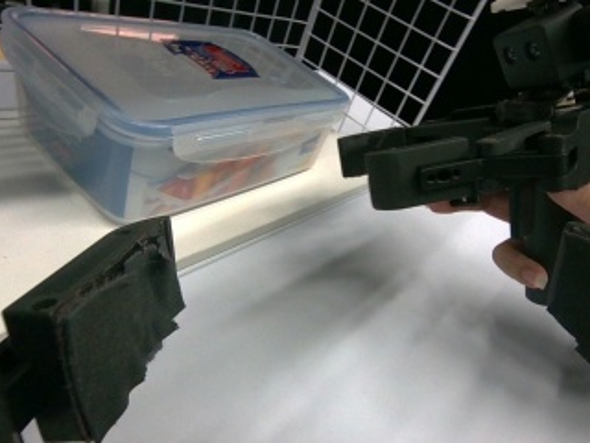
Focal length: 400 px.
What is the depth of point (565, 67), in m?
0.176
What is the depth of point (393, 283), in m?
0.295
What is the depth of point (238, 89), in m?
0.240
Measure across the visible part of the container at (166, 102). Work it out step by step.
True size ≈ 19.3 cm
Edge pixels: (20, 108), (322, 142)
Size in the image = √((322 − 20)² + (142 − 108)²) = 304 px
